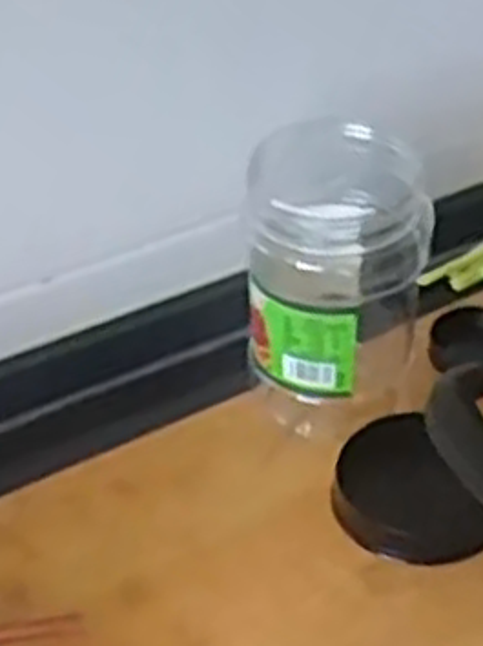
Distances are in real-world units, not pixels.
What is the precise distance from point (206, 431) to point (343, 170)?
0.160 meters

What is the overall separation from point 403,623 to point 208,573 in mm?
100

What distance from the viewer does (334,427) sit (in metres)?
0.674

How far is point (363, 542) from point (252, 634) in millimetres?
80

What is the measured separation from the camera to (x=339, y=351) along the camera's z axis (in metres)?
0.613

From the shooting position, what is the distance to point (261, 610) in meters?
0.570

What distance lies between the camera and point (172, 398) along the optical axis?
734 millimetres

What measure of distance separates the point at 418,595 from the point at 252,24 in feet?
2.031

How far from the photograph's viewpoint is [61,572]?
0.601 metres

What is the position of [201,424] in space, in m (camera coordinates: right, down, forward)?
(-0.023, 0.057, 0.679)

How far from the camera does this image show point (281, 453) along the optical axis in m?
0.654

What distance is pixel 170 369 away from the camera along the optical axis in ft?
2.384

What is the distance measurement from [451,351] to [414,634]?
0.636 feet

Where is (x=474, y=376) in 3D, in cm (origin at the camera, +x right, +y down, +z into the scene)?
(8.7, 2.0, 45.2)

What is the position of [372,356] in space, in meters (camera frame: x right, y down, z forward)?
(0.074, 0.019, 0.684)

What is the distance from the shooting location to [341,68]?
107.2 cm

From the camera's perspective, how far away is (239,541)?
60.9 cm
